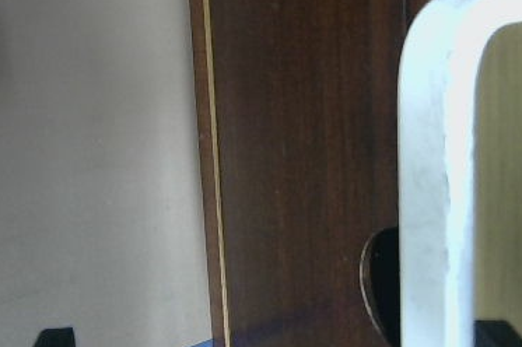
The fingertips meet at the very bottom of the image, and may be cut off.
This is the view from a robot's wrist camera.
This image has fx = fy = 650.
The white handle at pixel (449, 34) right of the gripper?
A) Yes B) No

A

